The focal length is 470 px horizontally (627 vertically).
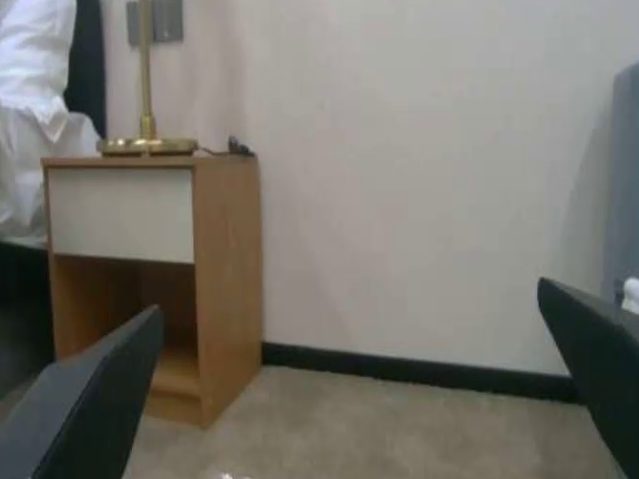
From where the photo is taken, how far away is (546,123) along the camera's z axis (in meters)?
1.069

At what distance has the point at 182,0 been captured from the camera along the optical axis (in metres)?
1.286

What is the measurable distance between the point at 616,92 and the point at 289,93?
2.433 ft

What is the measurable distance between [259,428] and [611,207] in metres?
0.821

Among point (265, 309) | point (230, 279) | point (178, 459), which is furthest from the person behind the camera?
point (265, 309)

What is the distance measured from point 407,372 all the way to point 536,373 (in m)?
0.308

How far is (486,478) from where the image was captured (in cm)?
86.6

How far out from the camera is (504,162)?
110.2 centimetres

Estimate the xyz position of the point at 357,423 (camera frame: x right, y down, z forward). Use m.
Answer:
(0.084, 0.308, 1.042)

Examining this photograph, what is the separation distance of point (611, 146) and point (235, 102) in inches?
35.37

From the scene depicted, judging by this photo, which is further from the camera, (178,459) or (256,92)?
(256,92)

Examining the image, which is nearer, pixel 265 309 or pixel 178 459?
pixel 178 459

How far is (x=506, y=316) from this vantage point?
1.135 meters

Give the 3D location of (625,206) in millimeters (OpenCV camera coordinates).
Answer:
(593, -48, 913)

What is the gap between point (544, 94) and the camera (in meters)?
1.065

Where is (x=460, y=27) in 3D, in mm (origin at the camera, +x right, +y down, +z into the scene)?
(327, -370, 1100)

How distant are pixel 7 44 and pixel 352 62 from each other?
862mm

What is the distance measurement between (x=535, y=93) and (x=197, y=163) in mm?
757

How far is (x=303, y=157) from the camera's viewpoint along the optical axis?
1.236m

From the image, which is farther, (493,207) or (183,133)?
(183,133)

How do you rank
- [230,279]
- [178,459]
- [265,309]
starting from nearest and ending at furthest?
[178,459] < [230,279] < [265,309]

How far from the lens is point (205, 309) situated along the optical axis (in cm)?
100.4

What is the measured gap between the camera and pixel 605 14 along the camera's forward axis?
1.015 meters
